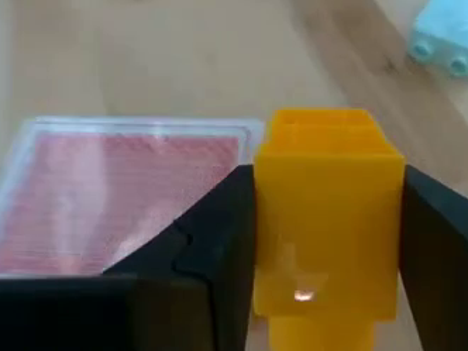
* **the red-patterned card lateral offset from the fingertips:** left by 2.7 inches
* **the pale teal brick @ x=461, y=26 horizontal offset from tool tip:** right by 2.5 inches
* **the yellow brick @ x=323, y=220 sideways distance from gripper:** left by 0.1 inches
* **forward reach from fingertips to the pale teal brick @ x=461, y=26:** 3.7 inches
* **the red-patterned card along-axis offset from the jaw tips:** 1.3 inches
